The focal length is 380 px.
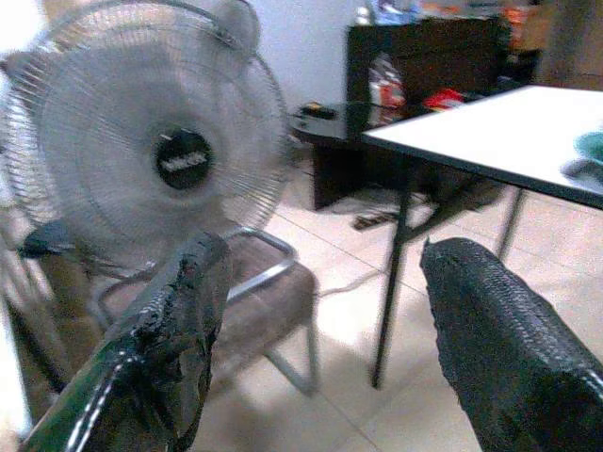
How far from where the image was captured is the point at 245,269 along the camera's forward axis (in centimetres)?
74.2

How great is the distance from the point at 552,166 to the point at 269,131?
403 millimetres

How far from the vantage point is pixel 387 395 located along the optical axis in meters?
0.906

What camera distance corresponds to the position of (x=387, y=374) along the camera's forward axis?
95.4 centimetres

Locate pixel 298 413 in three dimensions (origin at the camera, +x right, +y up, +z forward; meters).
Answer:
(-0.007, -0.444, 0.878)

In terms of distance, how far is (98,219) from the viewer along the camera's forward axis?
49.7 cm

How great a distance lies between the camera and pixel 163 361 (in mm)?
61

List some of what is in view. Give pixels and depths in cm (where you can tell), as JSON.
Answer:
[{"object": "chair", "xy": [253, 302], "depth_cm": 68.1}, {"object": "grey floor fan", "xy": [159, 152]}]

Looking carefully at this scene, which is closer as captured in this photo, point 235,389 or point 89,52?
point 89,52

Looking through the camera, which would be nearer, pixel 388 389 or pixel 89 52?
pixel 89 52

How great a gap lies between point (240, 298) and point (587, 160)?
21.70 inches

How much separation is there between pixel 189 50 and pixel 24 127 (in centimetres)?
22.0

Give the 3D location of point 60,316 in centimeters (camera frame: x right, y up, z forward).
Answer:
(-45.2, -17.9, 71.4)

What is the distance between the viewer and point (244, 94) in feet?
1.837

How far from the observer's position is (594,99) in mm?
851

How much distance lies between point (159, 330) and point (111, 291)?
69.4 centimetres

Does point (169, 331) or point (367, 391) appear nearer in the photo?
point (169, 331)

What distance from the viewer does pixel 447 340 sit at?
8.3cm
